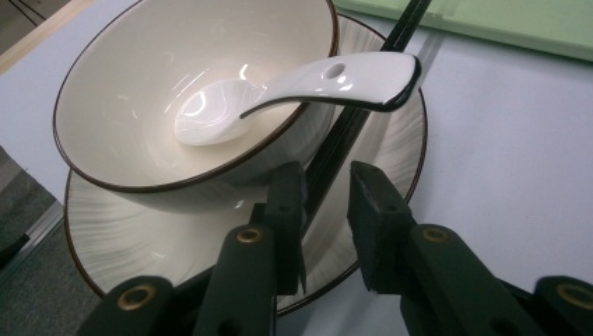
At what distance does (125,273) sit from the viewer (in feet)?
0.447

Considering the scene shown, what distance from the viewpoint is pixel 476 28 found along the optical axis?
0.178 meters

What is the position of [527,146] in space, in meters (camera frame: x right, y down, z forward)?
(0.112, -0.011, 0.146)

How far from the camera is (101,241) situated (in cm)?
14.6

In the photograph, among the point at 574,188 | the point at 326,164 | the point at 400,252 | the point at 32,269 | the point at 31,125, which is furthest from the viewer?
the point at 32,269

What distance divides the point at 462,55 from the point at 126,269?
0.215 metres

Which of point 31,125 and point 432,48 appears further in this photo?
point 31,125

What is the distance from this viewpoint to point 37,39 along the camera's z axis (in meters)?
0.348

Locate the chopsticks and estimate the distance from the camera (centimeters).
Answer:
(350, 126), 12.7 centimeters

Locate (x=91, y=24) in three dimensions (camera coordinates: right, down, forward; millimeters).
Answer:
(-200, -140, 294)

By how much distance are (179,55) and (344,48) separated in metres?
0.091

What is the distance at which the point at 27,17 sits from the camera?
3.647ft

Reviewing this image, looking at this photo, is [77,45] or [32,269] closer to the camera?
[77,45]

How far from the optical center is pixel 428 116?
0.165m

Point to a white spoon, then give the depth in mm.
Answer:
(329,77), 85 mm

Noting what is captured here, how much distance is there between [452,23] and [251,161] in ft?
0.547

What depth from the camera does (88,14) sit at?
0.999 feet

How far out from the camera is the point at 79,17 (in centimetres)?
30.6

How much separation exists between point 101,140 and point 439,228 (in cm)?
13.1
